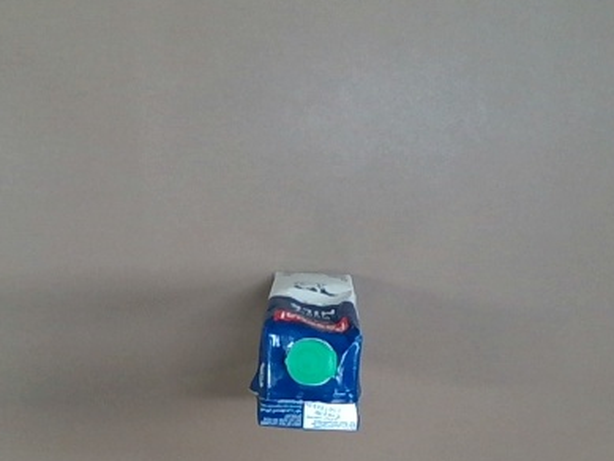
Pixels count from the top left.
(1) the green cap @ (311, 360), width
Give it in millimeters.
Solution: 34
